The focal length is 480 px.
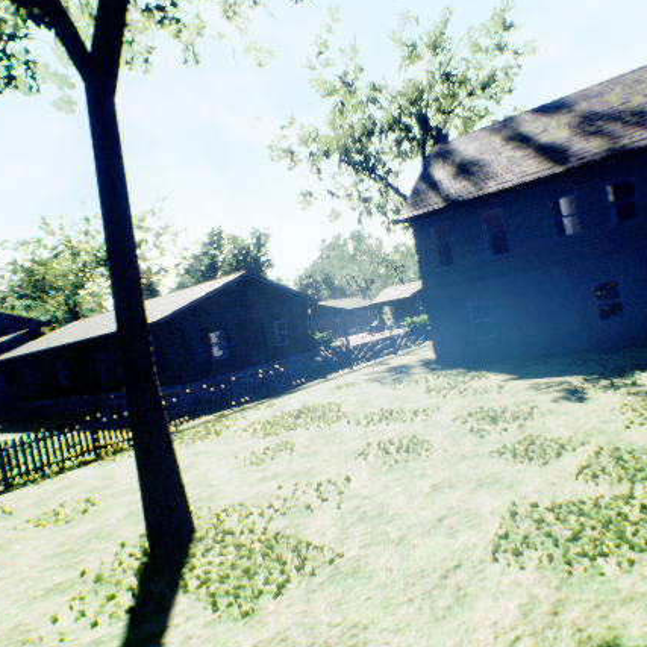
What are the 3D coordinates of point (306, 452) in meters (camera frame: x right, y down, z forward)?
(-0.34, 3.05, 11.58)

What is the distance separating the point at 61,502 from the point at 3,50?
9176 millimetres

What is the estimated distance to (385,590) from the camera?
5181 millimetres

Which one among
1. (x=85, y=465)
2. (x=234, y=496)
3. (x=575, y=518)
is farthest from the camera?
(x=85, y=465)

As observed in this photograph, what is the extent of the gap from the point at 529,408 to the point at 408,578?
7204 mm

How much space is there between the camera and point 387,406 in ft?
49.3

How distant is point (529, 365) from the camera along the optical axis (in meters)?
17.2

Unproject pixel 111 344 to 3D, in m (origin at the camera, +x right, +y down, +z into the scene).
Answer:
(-12.22, 1.23, 29.70)

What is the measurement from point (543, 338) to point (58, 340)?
30.0 meters

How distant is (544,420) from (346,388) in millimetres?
11374

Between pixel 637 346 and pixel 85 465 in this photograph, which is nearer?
pixel 85 465

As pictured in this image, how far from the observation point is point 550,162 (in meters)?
18.4

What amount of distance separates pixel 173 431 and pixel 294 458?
8497 millimetres

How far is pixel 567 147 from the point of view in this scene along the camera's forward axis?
1853 centimetres

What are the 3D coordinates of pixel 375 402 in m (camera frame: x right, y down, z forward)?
(1.80, 2.64, 16.19)

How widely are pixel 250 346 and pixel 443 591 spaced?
2524 cm

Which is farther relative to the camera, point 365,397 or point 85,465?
point 365,397

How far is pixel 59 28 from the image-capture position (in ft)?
24.1

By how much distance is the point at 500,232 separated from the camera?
19.9m

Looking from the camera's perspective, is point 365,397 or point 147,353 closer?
point 147,353

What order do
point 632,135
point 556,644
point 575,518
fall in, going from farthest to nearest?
point 632,135 → point 575,518 → point 556,644

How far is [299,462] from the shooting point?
10813 mm

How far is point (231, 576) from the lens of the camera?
20.5 feet
